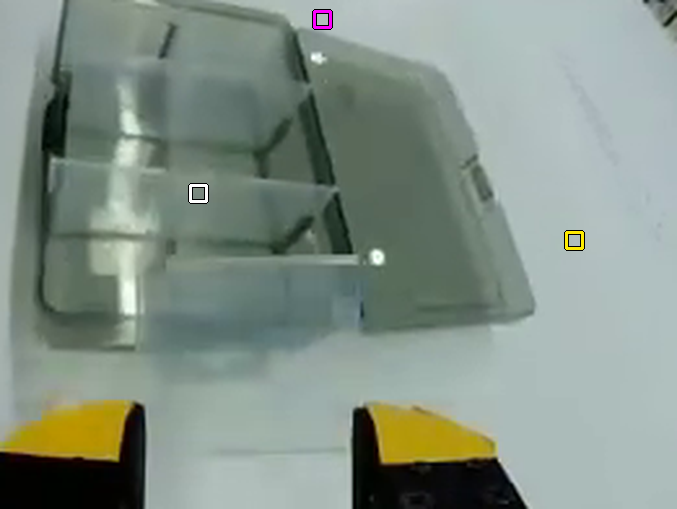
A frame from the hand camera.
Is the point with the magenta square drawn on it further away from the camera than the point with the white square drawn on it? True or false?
True.
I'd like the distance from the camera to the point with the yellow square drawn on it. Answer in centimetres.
37.9
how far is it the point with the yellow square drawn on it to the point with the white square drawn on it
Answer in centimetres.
29.1
